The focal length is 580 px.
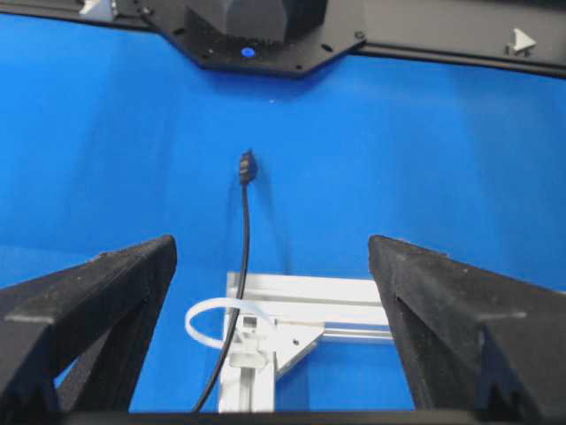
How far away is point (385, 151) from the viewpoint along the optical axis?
0.461 m

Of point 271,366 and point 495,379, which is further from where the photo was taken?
point 271,366

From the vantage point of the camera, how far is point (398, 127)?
1.574 ft

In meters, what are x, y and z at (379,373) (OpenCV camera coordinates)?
(0.061, 0.092, 0.346)

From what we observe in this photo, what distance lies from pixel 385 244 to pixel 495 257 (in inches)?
11.75

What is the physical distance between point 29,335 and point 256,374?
0.234 metres

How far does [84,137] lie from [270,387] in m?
0.240

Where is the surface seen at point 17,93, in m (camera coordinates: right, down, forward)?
(-0.205, -0.099, 0.448)

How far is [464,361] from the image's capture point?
9.7 centimetres

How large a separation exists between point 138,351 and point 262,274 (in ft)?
0.715

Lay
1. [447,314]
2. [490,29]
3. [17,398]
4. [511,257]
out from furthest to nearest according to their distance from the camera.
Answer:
1. [490,29]
2. [511,257]
3. [447,314]
4. [17,398]

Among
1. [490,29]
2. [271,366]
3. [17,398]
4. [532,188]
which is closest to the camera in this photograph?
[17,398]

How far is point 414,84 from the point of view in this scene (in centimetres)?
51.5

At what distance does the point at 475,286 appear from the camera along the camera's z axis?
10.7 centimetres

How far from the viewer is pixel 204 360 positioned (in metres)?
0.336

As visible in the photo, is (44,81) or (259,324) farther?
(44,81)

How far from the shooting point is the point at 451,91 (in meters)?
0.516

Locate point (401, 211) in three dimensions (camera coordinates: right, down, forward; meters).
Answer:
(0.091, -0.007, 0.425)

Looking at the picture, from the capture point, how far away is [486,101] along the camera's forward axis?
514 millimetres

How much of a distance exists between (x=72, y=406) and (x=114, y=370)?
11 millimetres

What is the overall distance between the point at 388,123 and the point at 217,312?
0.744ft

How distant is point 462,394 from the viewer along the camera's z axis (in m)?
0.115

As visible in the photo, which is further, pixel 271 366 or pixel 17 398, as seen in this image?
pixel 271 366
